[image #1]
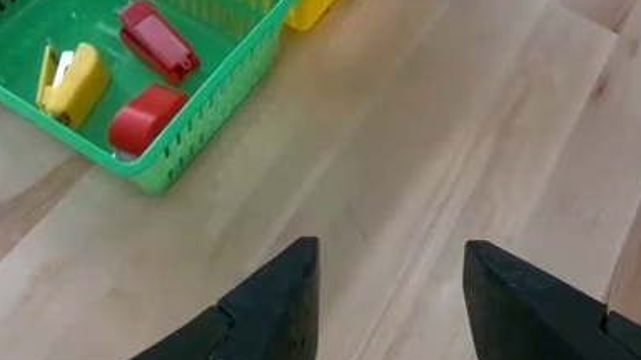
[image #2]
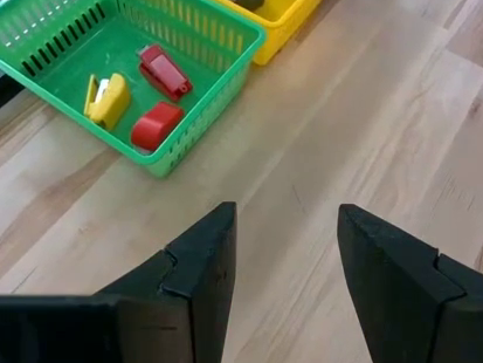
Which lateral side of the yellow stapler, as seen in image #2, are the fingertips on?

right

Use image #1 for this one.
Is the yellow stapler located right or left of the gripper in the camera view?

left

